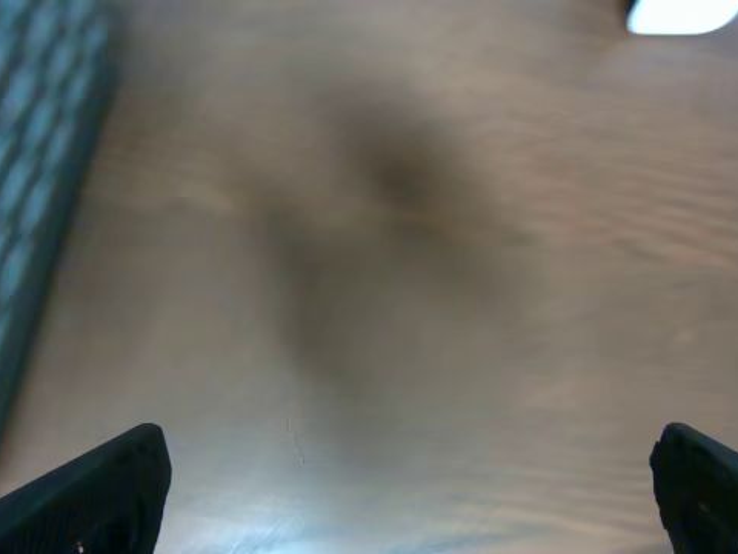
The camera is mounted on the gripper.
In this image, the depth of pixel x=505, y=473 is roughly 295 mm.
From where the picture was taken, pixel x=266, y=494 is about 286 mm away.
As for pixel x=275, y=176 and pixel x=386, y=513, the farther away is pixel x=275, y=176.
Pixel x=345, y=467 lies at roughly 292 mm from the camera.
